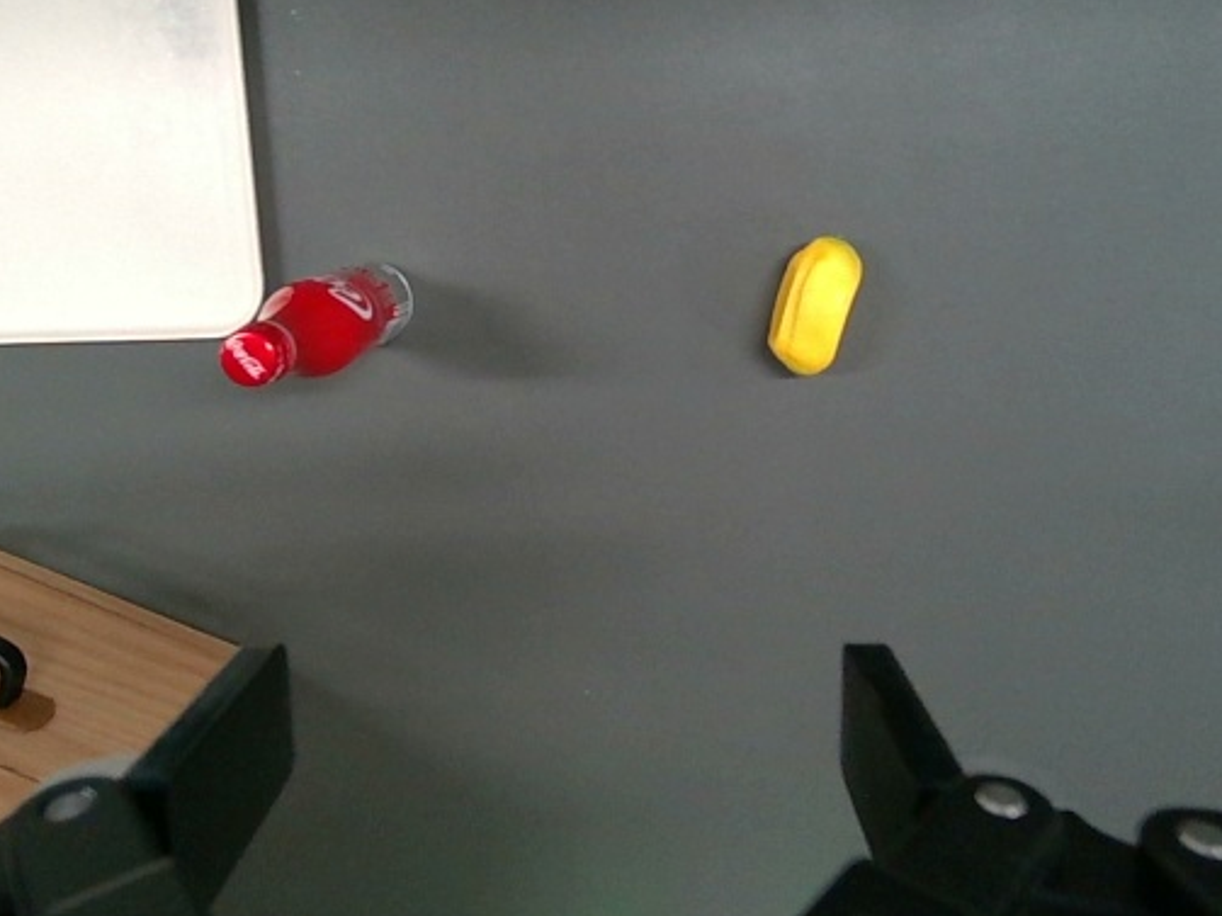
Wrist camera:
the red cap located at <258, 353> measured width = 3 centimetres
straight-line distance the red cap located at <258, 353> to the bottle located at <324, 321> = 6 centimetres
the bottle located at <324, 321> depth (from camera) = 47 centimetres
